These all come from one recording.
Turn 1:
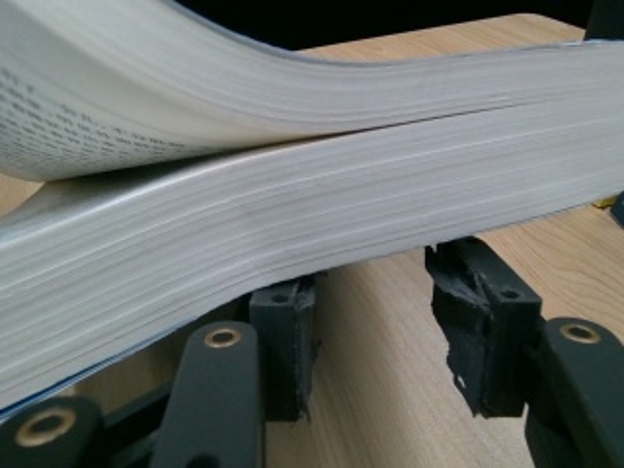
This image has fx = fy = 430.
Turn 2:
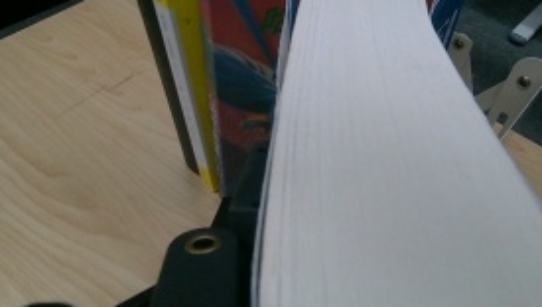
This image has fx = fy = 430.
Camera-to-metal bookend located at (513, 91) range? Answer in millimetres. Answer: Looks like 286 mm.
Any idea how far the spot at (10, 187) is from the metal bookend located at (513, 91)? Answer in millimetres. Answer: About 430 mm apart.
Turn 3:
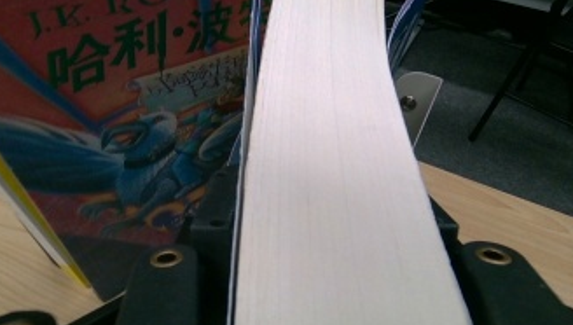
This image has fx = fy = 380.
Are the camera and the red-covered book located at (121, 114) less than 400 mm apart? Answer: Yep.
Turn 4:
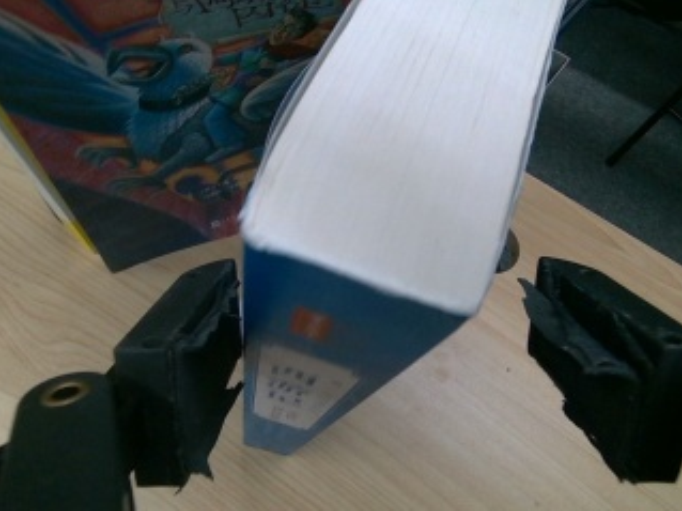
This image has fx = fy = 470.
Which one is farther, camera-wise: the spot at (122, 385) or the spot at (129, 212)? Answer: the spot at (129, 212)
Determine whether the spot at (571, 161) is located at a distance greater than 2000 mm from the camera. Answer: Nope.
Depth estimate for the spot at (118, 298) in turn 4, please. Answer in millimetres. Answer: About 295 mm.
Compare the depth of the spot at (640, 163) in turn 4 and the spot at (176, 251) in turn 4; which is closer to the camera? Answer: Closer: the spot at (176, 251) in turn 4
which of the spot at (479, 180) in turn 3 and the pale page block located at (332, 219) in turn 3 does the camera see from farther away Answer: My answer is the spot at (479, 180) in turn 3.
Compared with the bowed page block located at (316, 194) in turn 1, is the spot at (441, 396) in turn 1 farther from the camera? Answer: Yep.
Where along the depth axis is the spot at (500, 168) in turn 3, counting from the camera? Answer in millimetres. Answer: That's 1314 mm.
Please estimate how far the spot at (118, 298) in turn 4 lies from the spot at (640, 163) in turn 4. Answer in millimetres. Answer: Roughly 1479 mm.
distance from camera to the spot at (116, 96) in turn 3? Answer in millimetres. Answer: Around 168 mm.
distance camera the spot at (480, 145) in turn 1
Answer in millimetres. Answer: Somewhere near 79 mm.
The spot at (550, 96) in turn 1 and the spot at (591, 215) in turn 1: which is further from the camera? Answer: That would be the spot at (591, 215) in turn 1.
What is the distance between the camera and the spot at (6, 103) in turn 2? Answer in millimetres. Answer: I'd estimate 473 mm.
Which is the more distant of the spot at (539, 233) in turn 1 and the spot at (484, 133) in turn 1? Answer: The more distant is the spot at (539, 233) in turn 1.
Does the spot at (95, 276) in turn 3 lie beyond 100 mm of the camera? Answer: Yep.
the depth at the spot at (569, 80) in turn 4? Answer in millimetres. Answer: Approximately 1471 mm.
